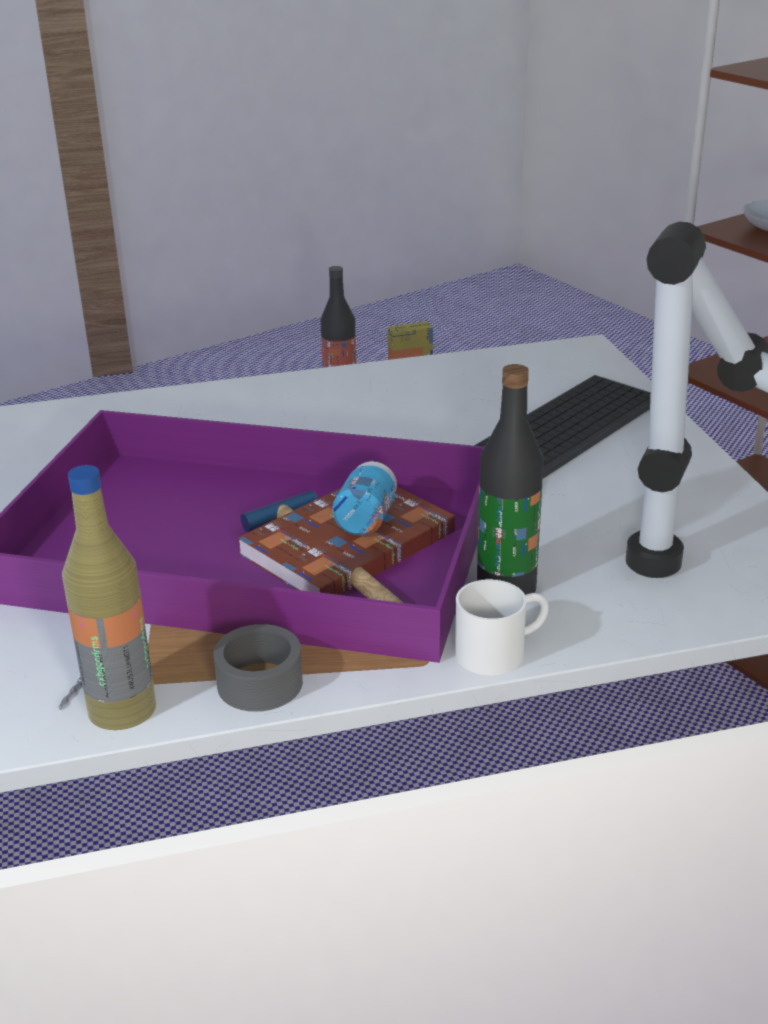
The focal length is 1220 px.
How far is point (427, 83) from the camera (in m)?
4.133
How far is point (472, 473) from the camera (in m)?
1.744
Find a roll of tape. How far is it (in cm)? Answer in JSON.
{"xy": [256, 651], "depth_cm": 142.3}
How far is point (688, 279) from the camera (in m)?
1.383
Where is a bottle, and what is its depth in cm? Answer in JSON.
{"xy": [510, 491], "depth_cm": 144.5}
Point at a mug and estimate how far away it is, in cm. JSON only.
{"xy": [493, 636], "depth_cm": 137.8}
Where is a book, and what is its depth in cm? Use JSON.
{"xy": [336, 552], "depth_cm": 158.1}
